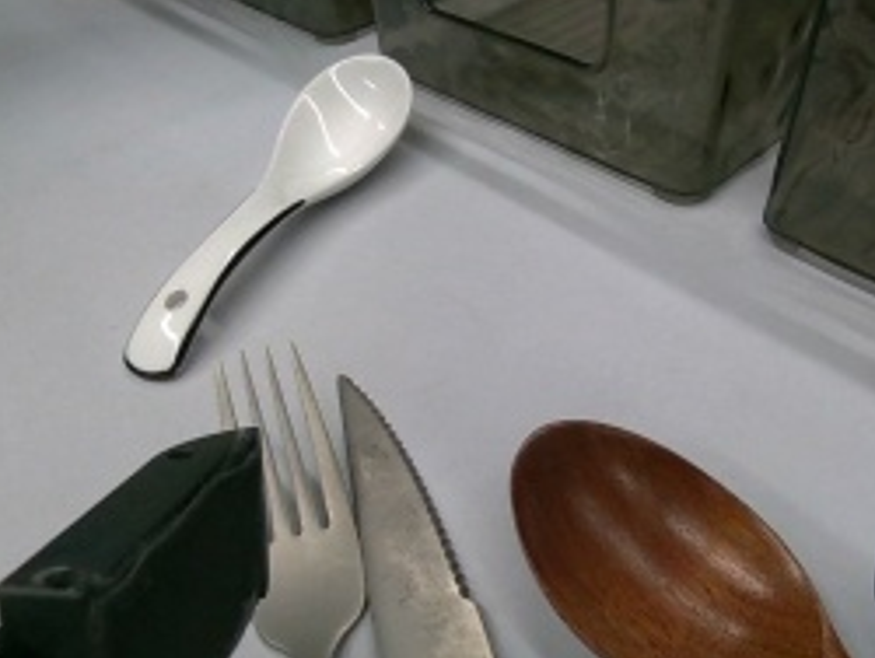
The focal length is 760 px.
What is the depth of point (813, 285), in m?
0.202
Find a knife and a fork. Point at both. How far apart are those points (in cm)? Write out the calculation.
Knife: at (414, 603), depth ≈ 14.6 cm
Fork: at (313, 558), depth ≈ 15.4 cm
Gap across the image ≈ 2.3 cm
Depth gap = 15.4 - 14.6 = 0.8 cm
Straight-line distance = √(gap across the image² + depth gap²) = √(2.3² + 0.8²) = 2.4 cm
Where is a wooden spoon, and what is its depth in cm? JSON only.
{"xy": [666, 558], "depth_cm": 13.8}
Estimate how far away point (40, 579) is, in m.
0.059
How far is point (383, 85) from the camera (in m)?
0.246
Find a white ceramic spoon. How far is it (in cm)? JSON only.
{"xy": [281, 176], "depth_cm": 23.1}
